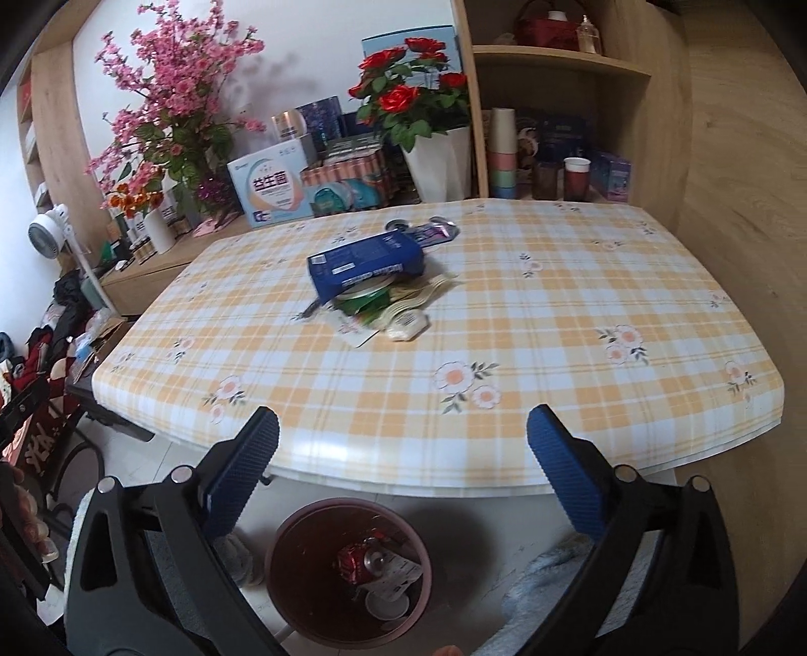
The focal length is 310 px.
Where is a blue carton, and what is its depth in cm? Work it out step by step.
Position in the image: (334, 269)
Edges: (312, 280), (421, 248)
Size in the image = sqrt((421 - 312)**2 + (280 - 248)**2) = 114 px
Physical size ~ 14.5 cm
Depth = focal length * physical size / size in the image = 310 * 14.5 / 114 = 39.4 cm
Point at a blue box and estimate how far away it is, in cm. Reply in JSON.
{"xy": [609, 169], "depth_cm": 59.8}
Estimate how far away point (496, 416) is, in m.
0.259
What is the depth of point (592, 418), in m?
0.235
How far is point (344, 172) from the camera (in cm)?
66.6
